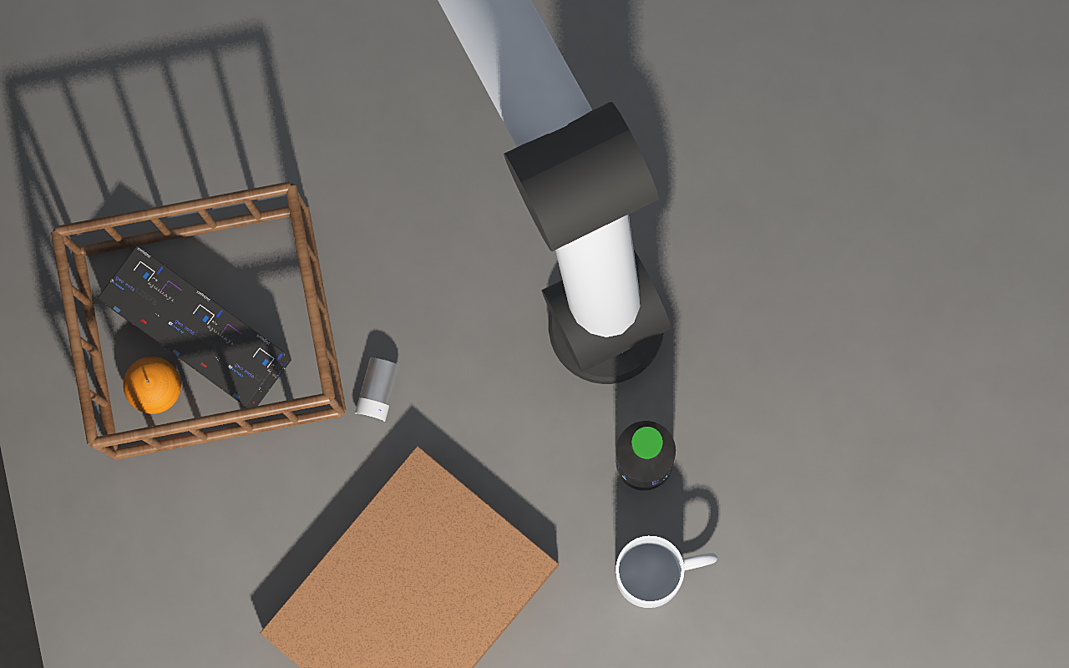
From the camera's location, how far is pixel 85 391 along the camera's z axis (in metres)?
3.085

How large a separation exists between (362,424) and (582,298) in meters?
0.420

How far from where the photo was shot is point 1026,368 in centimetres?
321.1

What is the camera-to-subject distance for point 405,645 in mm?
3142

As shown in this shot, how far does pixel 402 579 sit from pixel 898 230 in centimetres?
64.0

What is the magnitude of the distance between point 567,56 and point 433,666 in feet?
2.182

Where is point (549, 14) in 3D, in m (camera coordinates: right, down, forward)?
(0.017, -0.342, 3.271)

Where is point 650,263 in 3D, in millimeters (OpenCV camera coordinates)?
(122, -75, 3235)

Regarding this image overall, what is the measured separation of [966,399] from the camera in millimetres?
3209

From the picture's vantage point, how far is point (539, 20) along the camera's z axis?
264.0 centimetres

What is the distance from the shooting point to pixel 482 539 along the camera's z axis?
315.4 centimetres

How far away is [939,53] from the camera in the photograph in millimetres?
3256

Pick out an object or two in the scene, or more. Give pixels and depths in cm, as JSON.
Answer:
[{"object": "bottle", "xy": [645, 455], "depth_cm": 297.8}, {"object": "box", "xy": [195, 328], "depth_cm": 317.1}]

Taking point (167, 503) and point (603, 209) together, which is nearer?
point (603, 209)

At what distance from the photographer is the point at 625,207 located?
256.1 centimetres

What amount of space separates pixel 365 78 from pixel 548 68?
2.289 feet

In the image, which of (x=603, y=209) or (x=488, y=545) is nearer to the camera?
(x=603, y=209)
